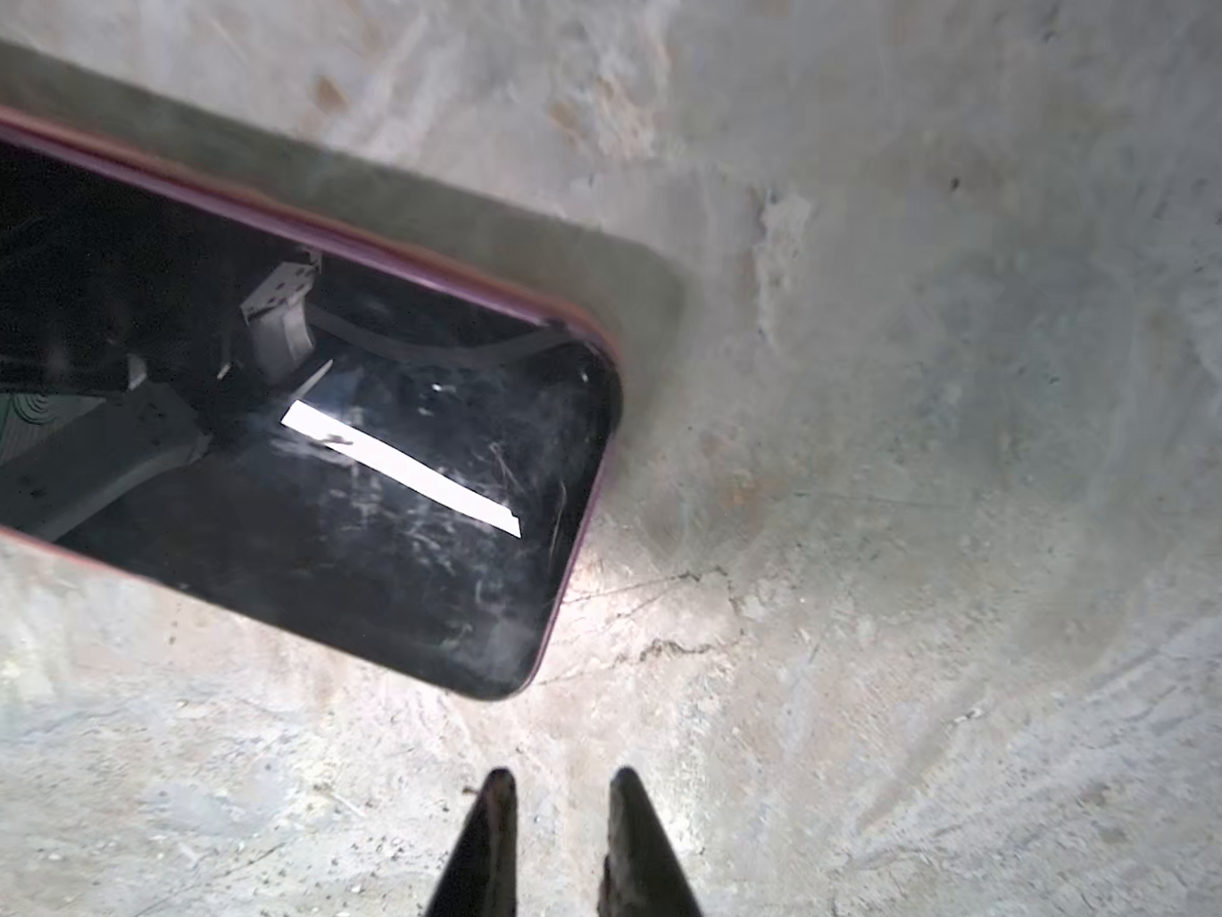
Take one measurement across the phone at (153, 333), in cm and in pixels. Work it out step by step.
Physical size ≈ 7.5 cm
Opposite edges: (77, 554), (208, 178)
Size in the image = √((208 − 77)² + (554 − 178)²) = 398 px
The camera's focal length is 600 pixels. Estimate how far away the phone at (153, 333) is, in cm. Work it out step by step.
Distance = focal length × physical size ÷ size in the image = 600 × 7.5 ÷ 398 = 11.3 cm
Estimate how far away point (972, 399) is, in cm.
10.9
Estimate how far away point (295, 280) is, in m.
0.095
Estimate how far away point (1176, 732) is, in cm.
12.9
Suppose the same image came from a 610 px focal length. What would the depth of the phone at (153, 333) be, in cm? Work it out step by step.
Distance = focal length × physical size ÷ size in the image = 610 × 7.5 ÷ 398 = 11.5 cm
